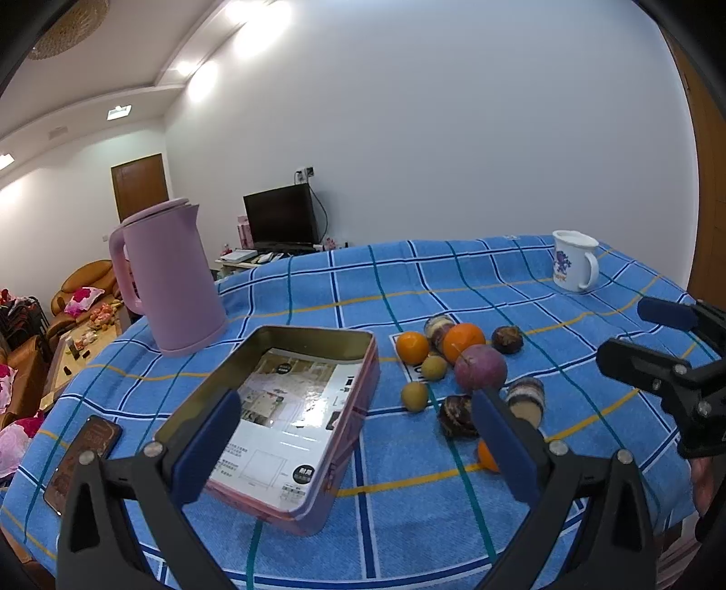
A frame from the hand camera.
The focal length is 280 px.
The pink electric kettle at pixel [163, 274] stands 21 cm high.
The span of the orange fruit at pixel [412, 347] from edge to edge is 4 cm.
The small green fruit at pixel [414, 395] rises 2 cm from the table.
